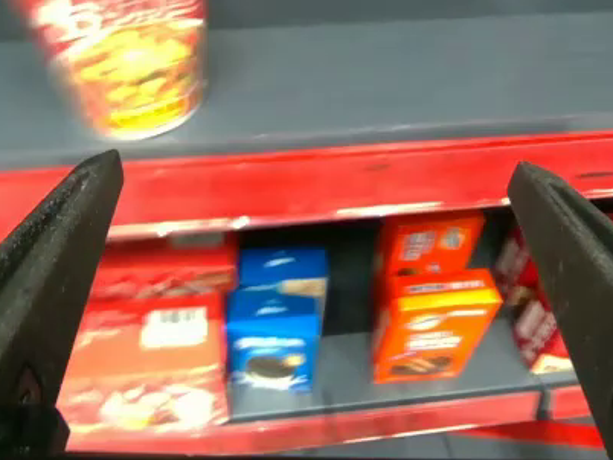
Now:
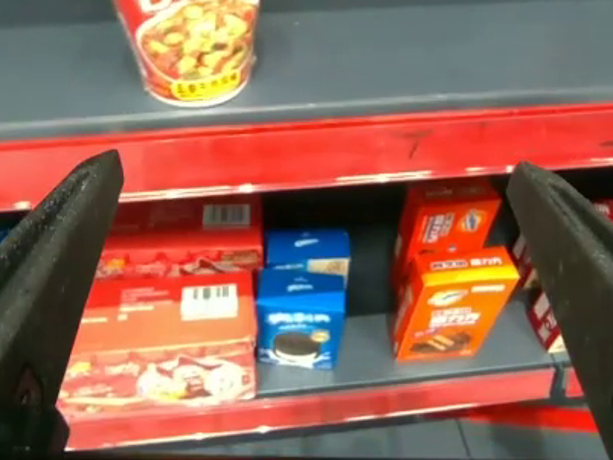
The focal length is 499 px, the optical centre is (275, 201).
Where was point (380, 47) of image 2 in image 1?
[345, 69]
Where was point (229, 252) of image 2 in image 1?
[200, 272]
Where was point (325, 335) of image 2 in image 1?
[300, 359]
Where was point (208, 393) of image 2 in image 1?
[176, 419]
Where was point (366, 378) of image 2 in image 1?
[344, 401]
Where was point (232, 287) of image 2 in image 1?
[201, 310]
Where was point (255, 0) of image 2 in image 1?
[199, 22]
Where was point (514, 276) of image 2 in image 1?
[496, 300]
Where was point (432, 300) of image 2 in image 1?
[410, 324]
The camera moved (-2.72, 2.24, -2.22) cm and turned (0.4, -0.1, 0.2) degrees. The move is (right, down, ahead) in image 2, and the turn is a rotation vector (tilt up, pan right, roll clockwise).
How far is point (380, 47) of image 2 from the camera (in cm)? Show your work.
In image 1: (345, 69)
Lens distortion: small
Corrected for the turn = (345, 69) rotated by (-0.4, 0.1, -0.2) degrees = (345, 72)
Disparity in x = 345 - 380 = -35 px
Pixels from centre = 345 - 275 = 70 px
Depth = (focal length × move right - pixels from centre × move ahead) / disparity = (499 × (-2.72) - 70 × (-2.22)) / (-35) = (-1357.28 - (-155.4)) / (-35) = -1201.88 / (-35) = 34.3 cm
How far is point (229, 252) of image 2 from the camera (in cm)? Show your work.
In image 1: (200, 272)
Lens distortion: small
Corrected for the turn = (200, 272) rotated by (-0.4, 0.1, -0.2) degrees = (201, 276)
Disparity in x = 201 - 229 = -28 px
Pixels from centre = 201 - 275 = -74 px
Depth = (focal length × move right - pixels from centre × move ahead) / disparity = (499 × (-2.72) - (-74) × (-2.22)) / (-28) = (-1357.28 - 164.28) / (-28) = -1521.56 / (-28) = 54.3 cm
